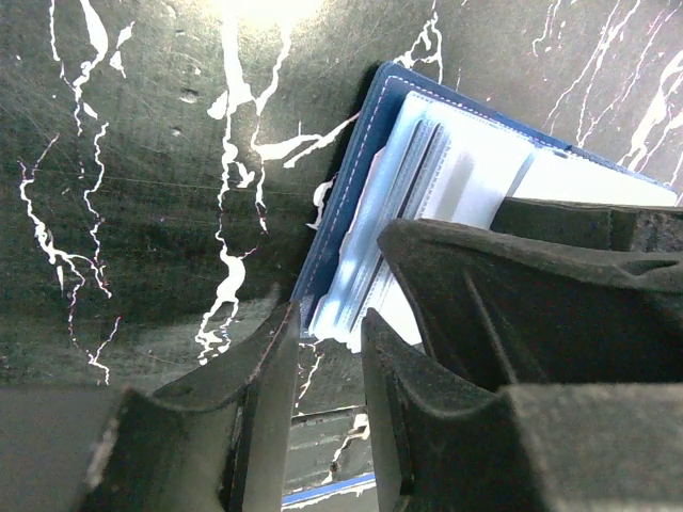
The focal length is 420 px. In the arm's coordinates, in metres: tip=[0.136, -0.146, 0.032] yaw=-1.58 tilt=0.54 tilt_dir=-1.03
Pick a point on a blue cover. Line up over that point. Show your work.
Blue cover: pixel (395, 80)
Where the gripper would land: (310, 287)
Error right in the image: about 0.032 m
Error up in the image: about 0.072 m
Image right, in the arm's axes = (cos(yaw), sin(yaw)) = (cos(-1.58), sin(-1.58)) = (-0.009, -1.000)
Image up, in the arm's axes = (-sin(yaw), cos(yaw)) = (1.000, -0.009)
Move = error right * image right + error up * image up = 0.032 * (-0.009, -1.000) + 0.072 * (1.000, -0.009) = (0.072, -0.033) m
Goal = tip + move = (0.136, -0.146) + (0.072, -0.033) = (0.208, -0.179) m
Distance to move = sqrt(0.072^2 + (-0.033)^2) = 0.079 m
Lined up already (within 0.02 m)? 0.079 >= 0.02, so no
